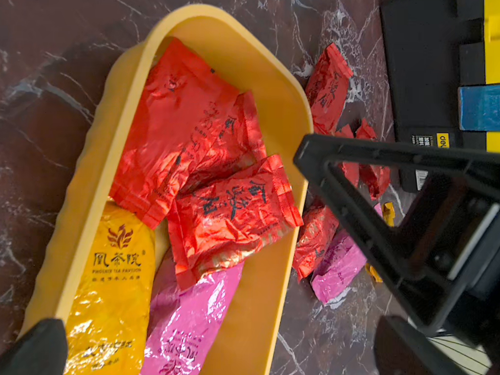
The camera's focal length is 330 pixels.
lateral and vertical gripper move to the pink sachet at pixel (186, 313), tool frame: left by 0.8 inches, down by 4.1 inches
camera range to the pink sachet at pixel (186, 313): 8.6 inches
